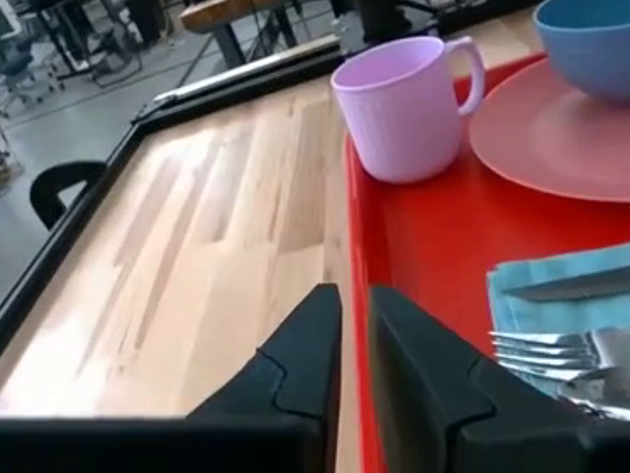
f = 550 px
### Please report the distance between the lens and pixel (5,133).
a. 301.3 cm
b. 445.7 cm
b

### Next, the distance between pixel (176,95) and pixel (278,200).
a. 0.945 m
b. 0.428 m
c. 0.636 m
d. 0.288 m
b

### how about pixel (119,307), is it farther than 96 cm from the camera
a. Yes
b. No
b

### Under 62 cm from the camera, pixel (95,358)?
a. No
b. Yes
b

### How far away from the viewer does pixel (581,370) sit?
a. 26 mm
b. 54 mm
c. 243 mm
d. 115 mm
c

